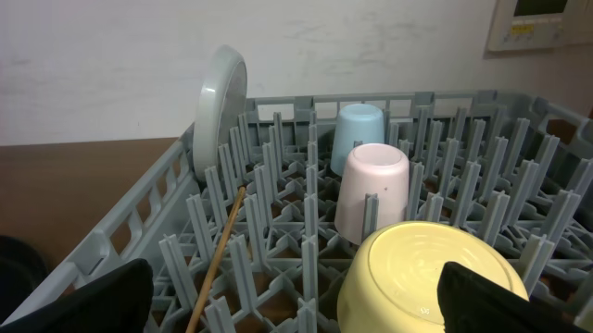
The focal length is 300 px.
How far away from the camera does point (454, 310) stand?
0.086 meters

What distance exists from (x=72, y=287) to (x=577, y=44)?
2.651 ft

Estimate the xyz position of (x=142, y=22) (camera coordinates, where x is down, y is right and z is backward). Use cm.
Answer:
(-25.8, -27.3, -53.7)

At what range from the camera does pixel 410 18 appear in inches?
20.76

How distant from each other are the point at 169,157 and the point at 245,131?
161 mm

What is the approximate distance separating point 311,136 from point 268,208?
0.481 ft

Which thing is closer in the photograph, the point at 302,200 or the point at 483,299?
the point at 483,299

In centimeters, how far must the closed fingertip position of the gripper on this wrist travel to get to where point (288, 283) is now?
19.0

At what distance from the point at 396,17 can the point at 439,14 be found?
0.076 metres

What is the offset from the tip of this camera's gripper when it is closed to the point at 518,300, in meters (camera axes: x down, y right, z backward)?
(-0.004, 0.051, 0.027)

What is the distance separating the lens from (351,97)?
1.583 ft

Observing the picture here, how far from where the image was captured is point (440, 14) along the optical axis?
524 mm

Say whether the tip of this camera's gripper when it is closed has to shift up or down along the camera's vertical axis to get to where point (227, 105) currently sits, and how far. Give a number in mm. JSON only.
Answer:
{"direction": "up", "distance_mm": 106}

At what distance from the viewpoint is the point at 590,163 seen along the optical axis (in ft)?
1.067

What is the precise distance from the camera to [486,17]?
52.4 cm

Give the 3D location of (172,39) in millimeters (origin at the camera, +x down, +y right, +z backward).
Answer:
(-233, -223, -550)

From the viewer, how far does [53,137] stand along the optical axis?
2.123 ft

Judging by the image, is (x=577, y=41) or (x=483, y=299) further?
(x=577, y=41)

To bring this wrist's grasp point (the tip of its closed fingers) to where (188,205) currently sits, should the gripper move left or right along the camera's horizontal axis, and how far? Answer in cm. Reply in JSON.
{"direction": "left", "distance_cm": 9.5}

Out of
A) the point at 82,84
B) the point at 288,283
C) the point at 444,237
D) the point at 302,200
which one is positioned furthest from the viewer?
the point at 82,84

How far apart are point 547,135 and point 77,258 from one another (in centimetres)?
54.8

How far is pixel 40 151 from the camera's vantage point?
625mm

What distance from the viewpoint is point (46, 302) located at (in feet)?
0.595

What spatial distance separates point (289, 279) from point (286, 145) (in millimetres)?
289

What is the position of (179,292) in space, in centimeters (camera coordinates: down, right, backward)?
(10.6, -9.5, -24.9)

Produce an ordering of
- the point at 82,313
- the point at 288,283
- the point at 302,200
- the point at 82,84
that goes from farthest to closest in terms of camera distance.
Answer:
the point at 82,84, the point at 302,200, the point at 288,283, the point at 82,313

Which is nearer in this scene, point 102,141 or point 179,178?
point 179,178
